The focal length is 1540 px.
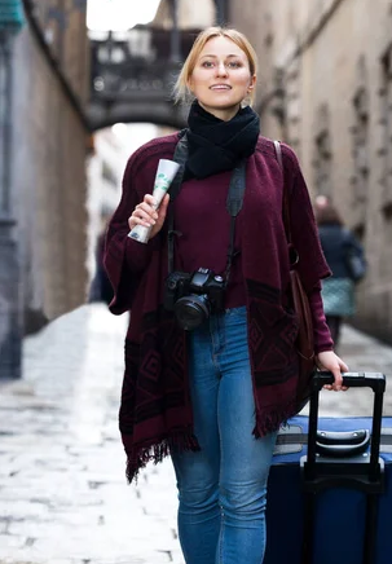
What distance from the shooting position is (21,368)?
1384 cm

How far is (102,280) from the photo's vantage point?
4128 mm

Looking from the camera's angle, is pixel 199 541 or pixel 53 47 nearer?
pixel 199 541

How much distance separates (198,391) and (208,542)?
1.36ft

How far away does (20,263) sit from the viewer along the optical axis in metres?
14.1

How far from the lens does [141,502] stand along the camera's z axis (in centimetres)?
670

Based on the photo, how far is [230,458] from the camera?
3814 mm

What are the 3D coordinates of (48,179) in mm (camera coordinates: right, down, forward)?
(-2256, -1573, 23670)

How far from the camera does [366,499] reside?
159 inches

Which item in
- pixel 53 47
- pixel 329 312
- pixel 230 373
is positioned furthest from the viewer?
pixel 53 47

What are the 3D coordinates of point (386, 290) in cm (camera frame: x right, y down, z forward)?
(216, 10, 1746)

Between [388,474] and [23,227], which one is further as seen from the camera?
[23,227]

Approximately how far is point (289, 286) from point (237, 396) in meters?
0.32

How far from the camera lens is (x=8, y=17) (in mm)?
14379

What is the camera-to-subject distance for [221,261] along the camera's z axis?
3836 millimetres

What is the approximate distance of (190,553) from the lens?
13.1ft

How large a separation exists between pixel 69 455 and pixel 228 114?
4.57 metres

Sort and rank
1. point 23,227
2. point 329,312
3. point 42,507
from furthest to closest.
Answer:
point 23,227, point 329,312, point 42,507

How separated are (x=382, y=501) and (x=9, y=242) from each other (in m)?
10.4

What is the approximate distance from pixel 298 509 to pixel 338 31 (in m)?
19.0

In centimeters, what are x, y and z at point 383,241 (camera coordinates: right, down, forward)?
(218, -47, 1785)

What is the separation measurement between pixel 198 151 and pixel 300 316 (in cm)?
49

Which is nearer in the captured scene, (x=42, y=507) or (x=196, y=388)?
(x=196, y=388)
